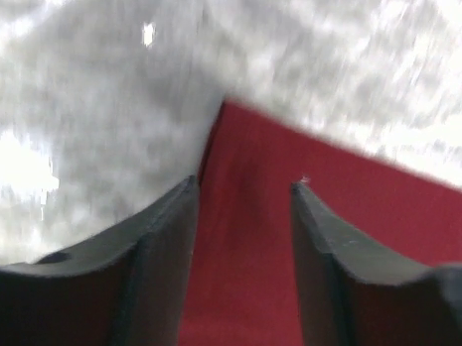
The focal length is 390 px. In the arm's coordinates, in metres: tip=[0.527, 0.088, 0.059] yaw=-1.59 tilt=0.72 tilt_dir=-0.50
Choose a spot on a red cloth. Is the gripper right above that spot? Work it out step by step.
Red cloth: pixel (240, 333)
Going straight down, the gripper lands at: (214, 159)
Gap right in the picture ≈ 0.014 m
Gap up in the picture ≈ -0.108 m
Picture right, in the arm's axes = (cos(yaw), sin(yaw)) = (cos(-1.59), sin(-1.59)) = (-0.019, -1.000)
Picture up, in the arm's axes = (-sin(yaw), cos(yaw)) = (1.000, -0.019)
Move = gap right * picture right + gap up * picture up = 0.014 * (-0.019, -1.000) + (-0.108) * (1.000, -0.019) = (-0.108, -0.012) m
Target = tip + move = (0.527, 0.088) + (-0.108, -0.012) = (0.419, 0.076) m
Distance to move = sqrt((-0.108)^2 + (-0.012)^2) = 0.109 m
Lined up (within 0.02 m)? 0.109 >= 0.02, so no
